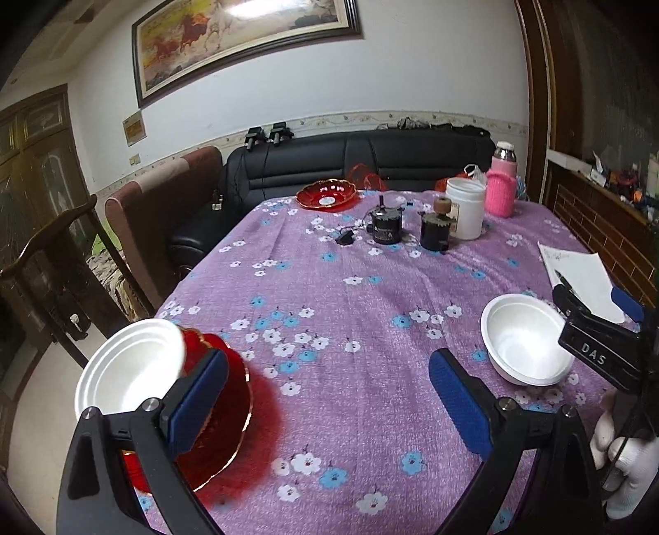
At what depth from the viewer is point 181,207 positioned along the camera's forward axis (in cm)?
132.4

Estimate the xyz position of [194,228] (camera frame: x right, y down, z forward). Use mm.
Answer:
(-765, -277, 1283)

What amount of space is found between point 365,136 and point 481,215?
1194 millimetres

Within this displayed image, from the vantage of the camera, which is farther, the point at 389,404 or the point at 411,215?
the point at 411,215

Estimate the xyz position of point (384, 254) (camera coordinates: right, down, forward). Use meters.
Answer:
(0.099, -0.039, 0.441)

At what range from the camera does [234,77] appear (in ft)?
4.294

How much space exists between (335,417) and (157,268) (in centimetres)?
139.1

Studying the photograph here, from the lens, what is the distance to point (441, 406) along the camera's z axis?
21.4cm

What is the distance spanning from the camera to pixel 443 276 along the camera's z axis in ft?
1.217

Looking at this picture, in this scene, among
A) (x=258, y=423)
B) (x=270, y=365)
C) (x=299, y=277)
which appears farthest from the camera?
(x=299, y=277)

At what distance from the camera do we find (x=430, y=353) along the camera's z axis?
26.4cm

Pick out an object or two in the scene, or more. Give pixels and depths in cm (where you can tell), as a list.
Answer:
- white bowl (127,370): 20.1 cm
- wooden chair (81,277)

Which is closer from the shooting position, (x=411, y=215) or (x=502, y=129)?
(x=411, y=215)

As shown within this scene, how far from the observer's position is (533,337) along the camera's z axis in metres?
0.241

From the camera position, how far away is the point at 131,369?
20.4 centimetres

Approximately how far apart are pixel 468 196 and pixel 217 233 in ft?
4.232

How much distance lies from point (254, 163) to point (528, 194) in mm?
1847

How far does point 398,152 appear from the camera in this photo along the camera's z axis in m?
1.319
